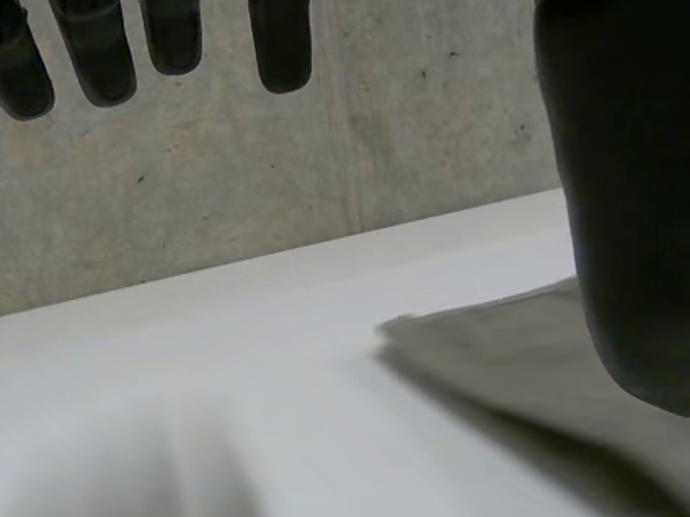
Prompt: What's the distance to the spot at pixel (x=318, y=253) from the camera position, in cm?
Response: 62.2 centimeters

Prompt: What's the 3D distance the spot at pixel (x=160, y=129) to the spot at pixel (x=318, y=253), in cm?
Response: 19.2 centimeters

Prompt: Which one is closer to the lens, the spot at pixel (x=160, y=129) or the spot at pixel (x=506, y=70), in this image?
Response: the spot at pixel (x=160, y=129)

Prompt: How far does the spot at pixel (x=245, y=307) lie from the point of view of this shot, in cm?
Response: 48.2 centimeters

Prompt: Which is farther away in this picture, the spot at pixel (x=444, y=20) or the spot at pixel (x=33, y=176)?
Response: the spot at pixel (x=444, y=20)

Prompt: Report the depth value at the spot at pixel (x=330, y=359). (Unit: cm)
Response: 35.9 centimeters

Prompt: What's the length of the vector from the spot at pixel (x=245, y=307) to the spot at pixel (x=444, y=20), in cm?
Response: 39.3 centimeters

